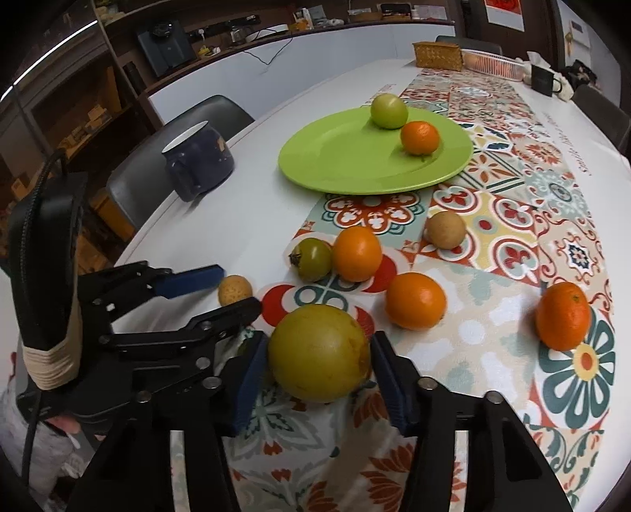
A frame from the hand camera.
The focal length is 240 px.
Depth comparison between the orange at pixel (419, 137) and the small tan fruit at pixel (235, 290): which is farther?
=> The orange
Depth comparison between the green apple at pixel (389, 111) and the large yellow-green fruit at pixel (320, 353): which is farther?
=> The green apple
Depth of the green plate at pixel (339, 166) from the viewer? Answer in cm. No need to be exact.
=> 24 centimeters
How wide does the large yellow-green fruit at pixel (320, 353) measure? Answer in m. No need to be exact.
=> 0.05 meters
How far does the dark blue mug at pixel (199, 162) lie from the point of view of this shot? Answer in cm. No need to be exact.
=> 27 centimeters
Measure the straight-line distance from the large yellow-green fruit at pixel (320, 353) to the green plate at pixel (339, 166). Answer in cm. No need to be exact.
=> 21 centimeters
